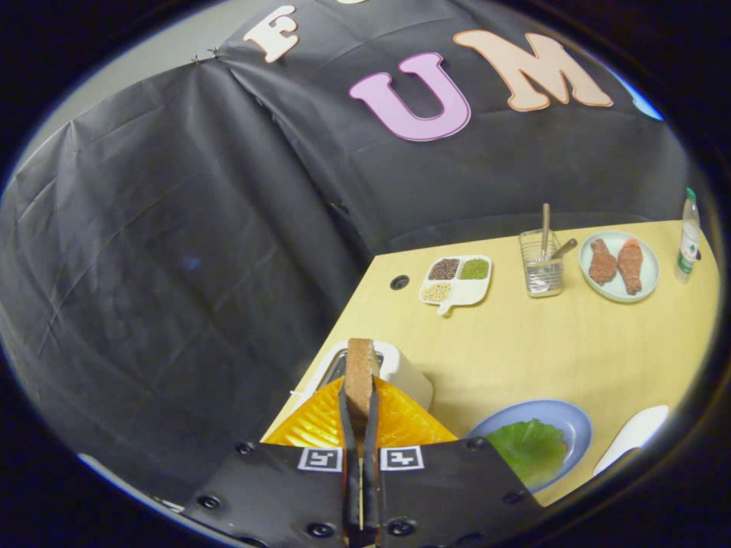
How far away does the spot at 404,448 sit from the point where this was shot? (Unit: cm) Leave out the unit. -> 6.4
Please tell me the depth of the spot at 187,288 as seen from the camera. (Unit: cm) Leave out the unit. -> 56.7
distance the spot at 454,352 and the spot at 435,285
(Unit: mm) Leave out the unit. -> 198
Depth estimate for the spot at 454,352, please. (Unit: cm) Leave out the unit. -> 40.6
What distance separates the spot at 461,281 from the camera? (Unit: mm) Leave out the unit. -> 525
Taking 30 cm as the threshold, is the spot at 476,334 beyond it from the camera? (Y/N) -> Y
